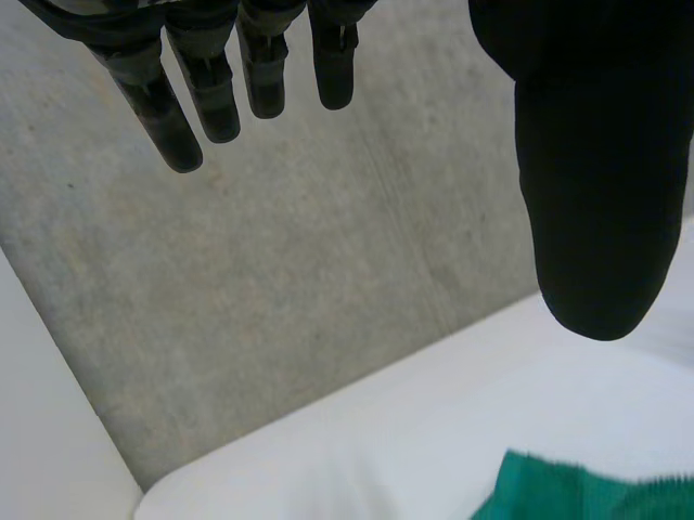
pixel (414, 258) z distance from camera - 723 mm
pixel (343, 143) depth (from camera) - 680 mm
3D distance between pixel (309, 95) and pixel (504, 88) - 332 mm
pixel (143, 256) camera distance - 647 mm
camera depth of pixel (309, 95) - 662 mm
